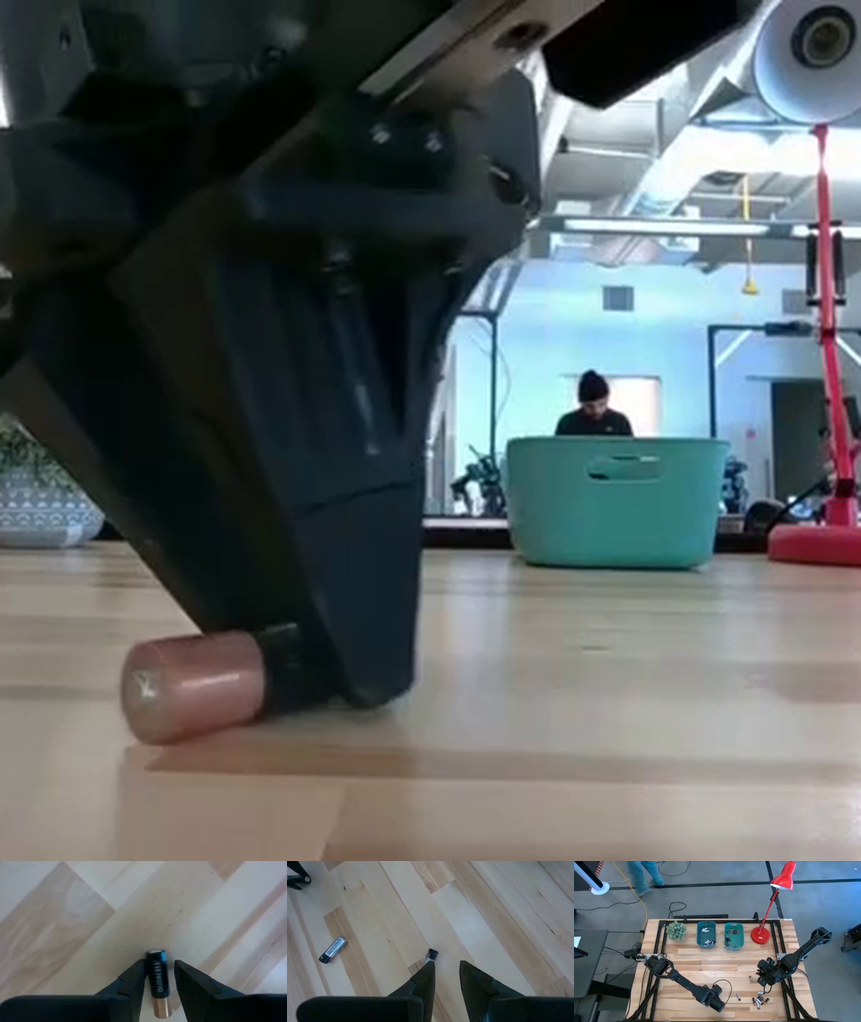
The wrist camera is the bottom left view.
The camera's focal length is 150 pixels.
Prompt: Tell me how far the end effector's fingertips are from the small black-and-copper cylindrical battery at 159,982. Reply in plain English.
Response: Approximately 22 millimeters.

